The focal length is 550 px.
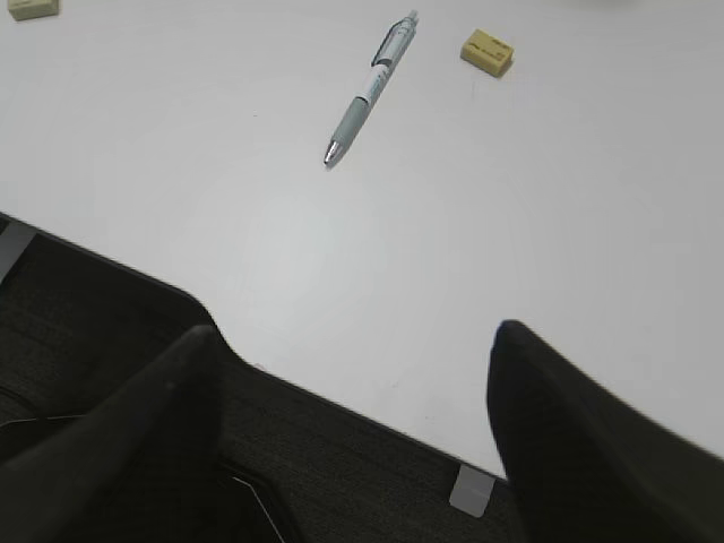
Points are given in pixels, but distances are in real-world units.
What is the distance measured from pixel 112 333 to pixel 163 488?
100.4 centimetres

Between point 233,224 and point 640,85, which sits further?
point 640,85

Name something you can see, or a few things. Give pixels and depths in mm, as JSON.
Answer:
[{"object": "blue pen", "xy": [368, 93], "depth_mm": 383}, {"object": "eraser", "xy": [487, 51], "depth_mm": 397}]

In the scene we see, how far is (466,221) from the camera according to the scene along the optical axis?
35.3 centimetres

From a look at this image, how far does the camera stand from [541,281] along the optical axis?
338mm

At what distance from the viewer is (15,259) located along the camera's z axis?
100.6 centimetres

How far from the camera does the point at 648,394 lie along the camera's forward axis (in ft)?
1.026

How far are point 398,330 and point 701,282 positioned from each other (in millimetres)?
188

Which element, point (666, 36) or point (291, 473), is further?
point (291, 473)

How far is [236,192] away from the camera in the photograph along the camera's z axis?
0.358 m

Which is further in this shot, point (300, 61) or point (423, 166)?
point (300, 61)

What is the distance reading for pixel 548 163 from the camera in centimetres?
37.2

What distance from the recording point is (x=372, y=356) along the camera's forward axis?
31.7 cm

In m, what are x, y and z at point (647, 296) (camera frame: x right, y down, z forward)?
(0.170, 0.028, 0.335)

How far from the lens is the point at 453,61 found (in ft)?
1.331

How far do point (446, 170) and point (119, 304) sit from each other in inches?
32.71

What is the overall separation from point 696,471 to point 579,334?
272 millimetres

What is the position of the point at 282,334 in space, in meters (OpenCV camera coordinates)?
(-0.047, 0.049, 0.322)
